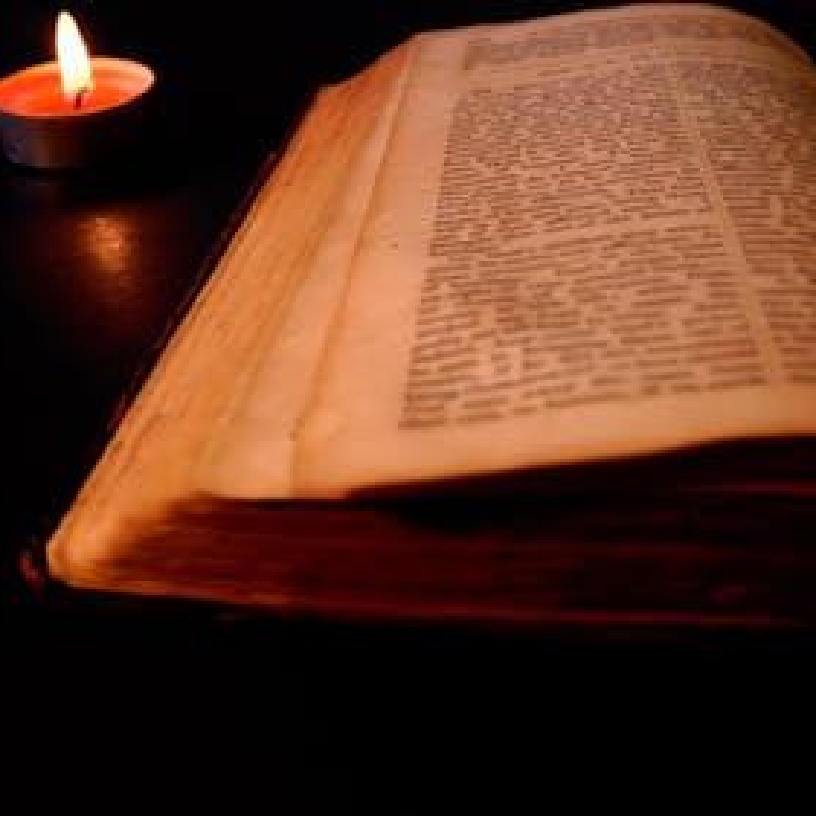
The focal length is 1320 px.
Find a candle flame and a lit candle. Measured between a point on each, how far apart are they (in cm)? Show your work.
Candle flame: at (74, 59), depth ≈ 30.4 cm
Lit candle: at (68, 105), depth ≈ 31.8 cm
Difference in the image plane ≈ 0.9 cm
Depth difference = 31.8 - 30.4 = 1.4 cm
Straight-line distance = sqrt(difference in the image plane^2 + depth difference^2) = sqrt(0.9^2 + 1.4^2) = 1.7 cm
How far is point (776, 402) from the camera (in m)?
0.179
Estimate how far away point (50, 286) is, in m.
0.270
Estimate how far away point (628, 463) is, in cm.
17.7
